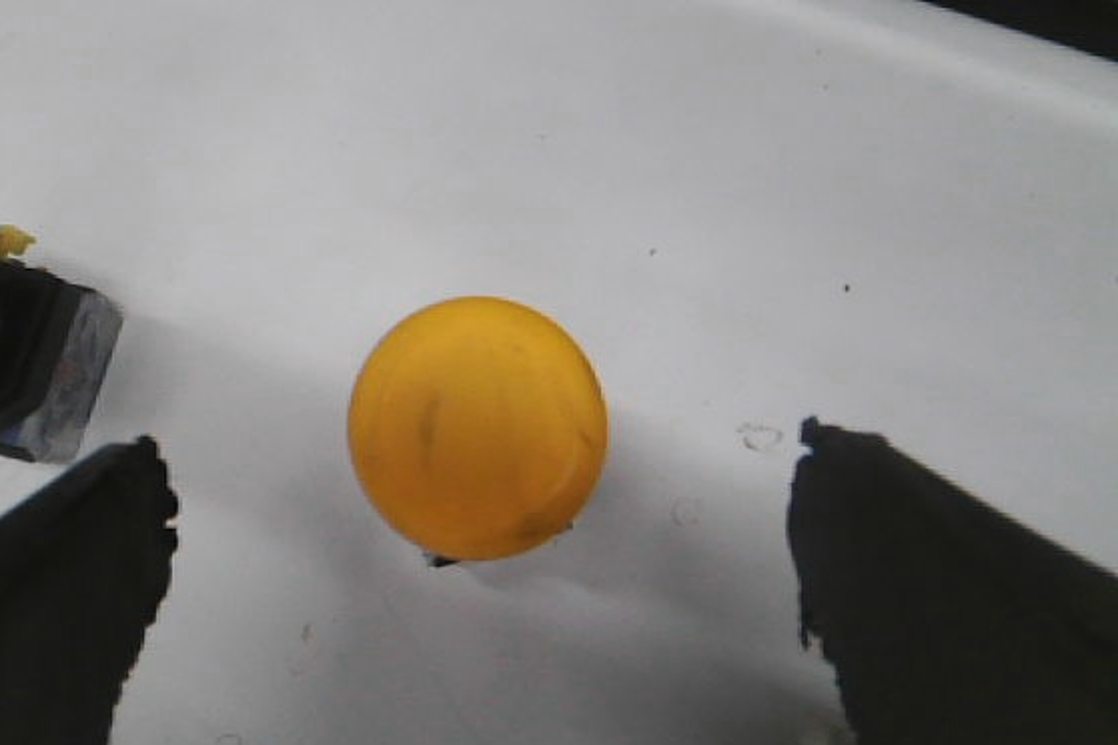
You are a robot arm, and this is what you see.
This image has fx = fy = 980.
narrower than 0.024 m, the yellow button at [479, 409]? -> No.
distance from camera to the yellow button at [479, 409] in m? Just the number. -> 0.142
